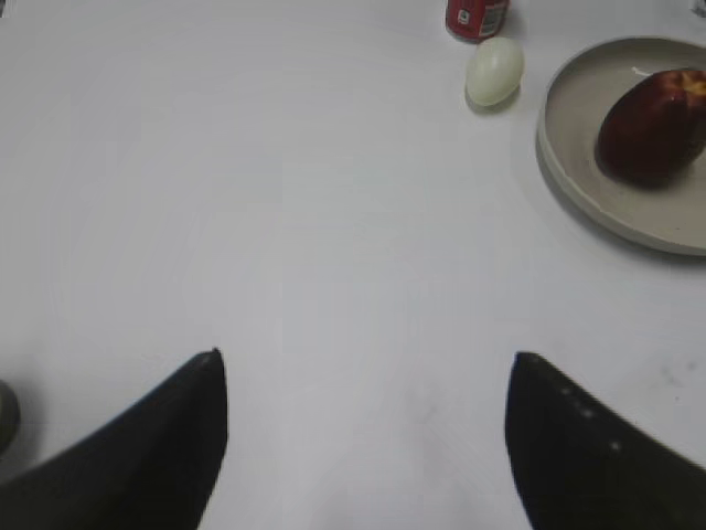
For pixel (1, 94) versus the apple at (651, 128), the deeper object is pixel (1, 94).
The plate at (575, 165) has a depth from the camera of 43.2 cm.
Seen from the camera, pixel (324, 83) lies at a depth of 49.4 cm.
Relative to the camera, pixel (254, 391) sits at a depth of 36.4 cm.
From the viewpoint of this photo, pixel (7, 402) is 35.3 cm away.
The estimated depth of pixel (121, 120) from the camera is 47.5 cm.
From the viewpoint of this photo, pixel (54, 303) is 39.7 cm away.
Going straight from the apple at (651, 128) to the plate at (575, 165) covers 6.1 cm.
